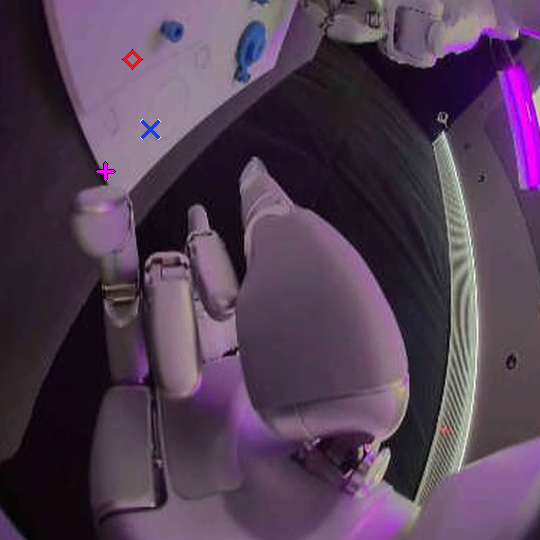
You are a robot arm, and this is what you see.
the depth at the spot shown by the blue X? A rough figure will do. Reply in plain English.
The spot shown by the blue X is at a depth of 16 centimeters.
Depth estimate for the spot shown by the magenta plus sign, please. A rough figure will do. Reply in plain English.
Along the camera's viewing axis, the spot shown by the magenta plus sign is 13 centimeters out.
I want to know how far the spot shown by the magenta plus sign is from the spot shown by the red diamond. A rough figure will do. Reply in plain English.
The distance separating the spot shown by the magenta plus sign and the spot shown by the red diamond is roughly 9 centimeters.
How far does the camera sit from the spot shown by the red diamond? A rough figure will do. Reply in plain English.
The spot shown by the red diamond is at a depth of 8 centimeters.
